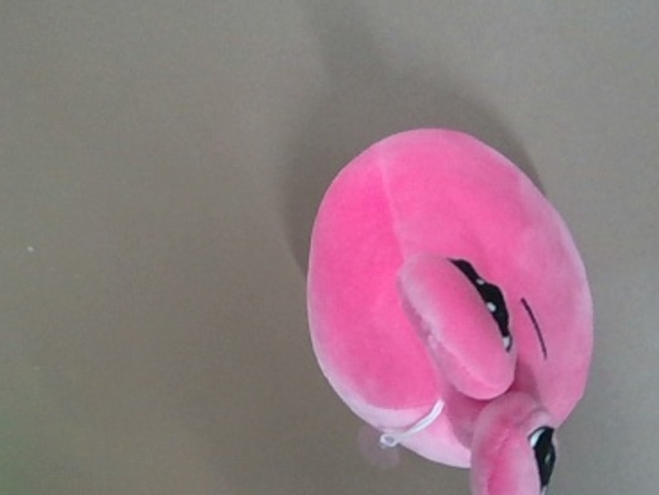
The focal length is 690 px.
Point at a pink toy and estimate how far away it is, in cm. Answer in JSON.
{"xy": [450, 299], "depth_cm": 26.1}
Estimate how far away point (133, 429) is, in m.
0.52
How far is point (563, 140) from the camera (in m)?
0.41
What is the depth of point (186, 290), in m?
0.47
